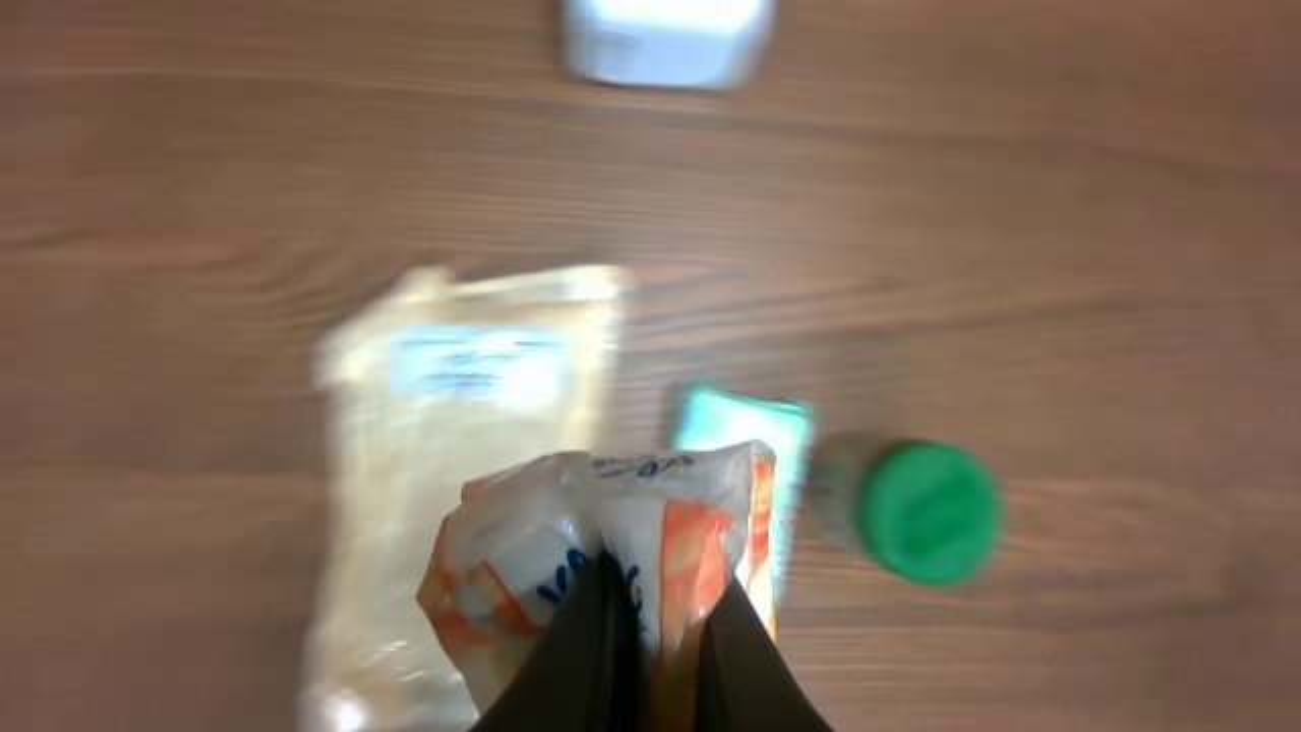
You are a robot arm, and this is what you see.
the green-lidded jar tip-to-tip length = 10.4 centimeters
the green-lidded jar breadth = 6.1 centimeters
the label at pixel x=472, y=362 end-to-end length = 8.2 centimeters
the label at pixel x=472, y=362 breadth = 3.5 centimeters
